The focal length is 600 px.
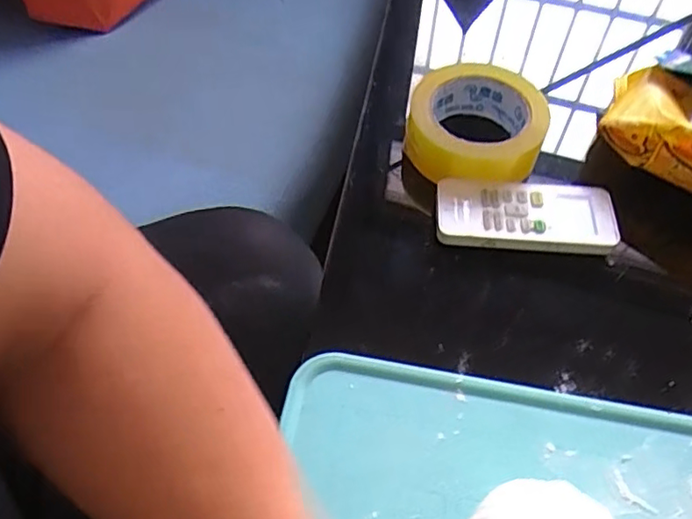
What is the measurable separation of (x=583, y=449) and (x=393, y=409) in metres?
0.116

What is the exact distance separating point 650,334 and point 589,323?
0.134 ft

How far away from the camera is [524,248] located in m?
0.439

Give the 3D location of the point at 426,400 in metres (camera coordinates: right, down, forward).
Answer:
(0.051, 0.088, 0.378)

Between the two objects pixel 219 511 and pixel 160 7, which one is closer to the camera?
pixel 219 511

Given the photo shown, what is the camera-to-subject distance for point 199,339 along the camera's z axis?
239 millimetres

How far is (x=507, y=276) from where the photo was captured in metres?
0.433

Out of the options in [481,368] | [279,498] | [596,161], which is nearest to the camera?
[279,498]

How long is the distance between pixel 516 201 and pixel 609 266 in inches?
3.18

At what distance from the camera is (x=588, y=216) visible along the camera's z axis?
0.445 metres

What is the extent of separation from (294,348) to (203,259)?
0.285ft

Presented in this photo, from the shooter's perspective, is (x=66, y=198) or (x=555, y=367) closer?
(x=66, y=198)

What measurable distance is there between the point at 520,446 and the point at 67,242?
0.921 ft

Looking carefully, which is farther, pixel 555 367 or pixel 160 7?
pixel 160 7

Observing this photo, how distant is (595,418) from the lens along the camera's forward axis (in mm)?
374

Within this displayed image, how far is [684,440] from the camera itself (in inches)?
14.49

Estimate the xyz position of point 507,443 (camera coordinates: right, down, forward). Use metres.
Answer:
(0.098, 0.111, 0.364)

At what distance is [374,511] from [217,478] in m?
0.146

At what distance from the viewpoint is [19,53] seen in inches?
27.75

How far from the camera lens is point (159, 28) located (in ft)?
2.270

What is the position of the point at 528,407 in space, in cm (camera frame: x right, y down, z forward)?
(11.4, 9.3, 37.8)

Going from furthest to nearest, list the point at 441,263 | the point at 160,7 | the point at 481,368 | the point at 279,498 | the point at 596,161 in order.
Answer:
the point at 160,7 → the point at 596,161 → the point at 441,263 → the point at 481,368 → the point at 279,498

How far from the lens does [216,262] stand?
368 mm
